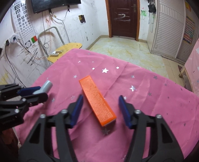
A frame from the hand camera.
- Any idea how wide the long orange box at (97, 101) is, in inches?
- roughly 0.9 inches
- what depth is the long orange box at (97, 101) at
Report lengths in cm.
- Somewhere near 11.1 centimeters.
